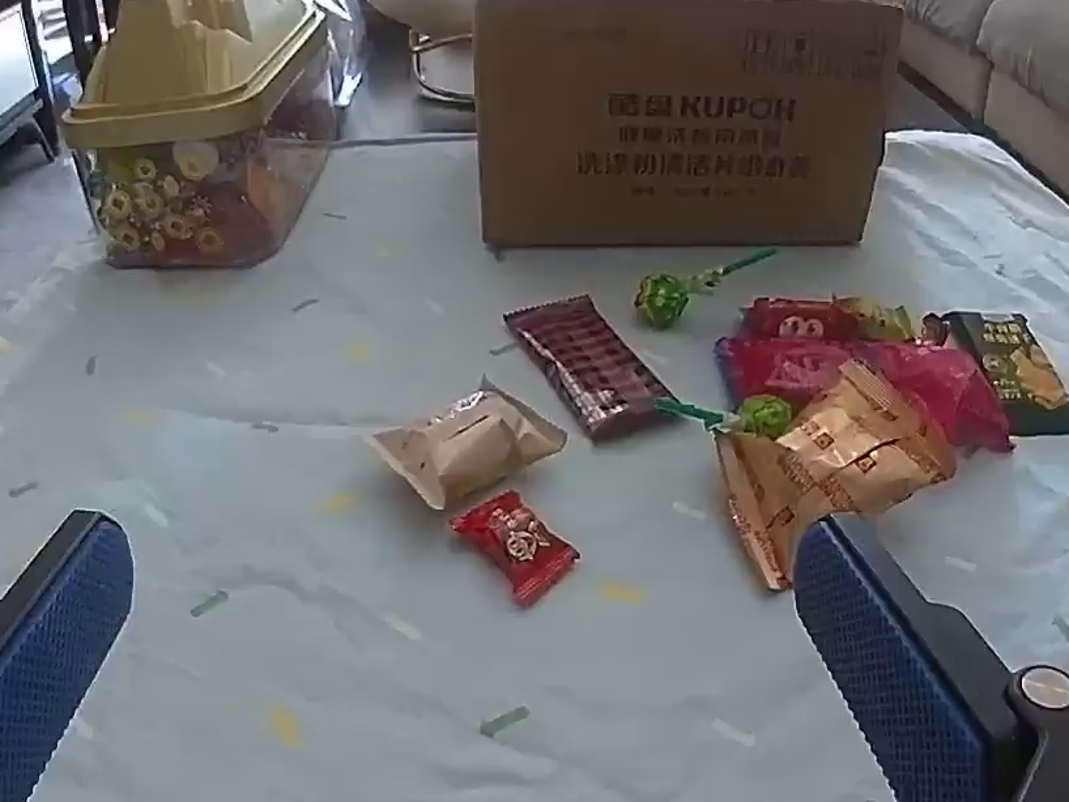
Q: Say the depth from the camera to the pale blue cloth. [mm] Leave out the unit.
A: 223
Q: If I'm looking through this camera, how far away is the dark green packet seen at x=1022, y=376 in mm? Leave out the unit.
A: 316
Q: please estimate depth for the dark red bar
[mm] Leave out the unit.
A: 351
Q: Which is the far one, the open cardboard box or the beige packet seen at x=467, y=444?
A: open cardboard box
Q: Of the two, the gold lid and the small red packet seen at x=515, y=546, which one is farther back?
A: gold lid
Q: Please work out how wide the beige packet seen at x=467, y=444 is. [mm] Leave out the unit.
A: 35
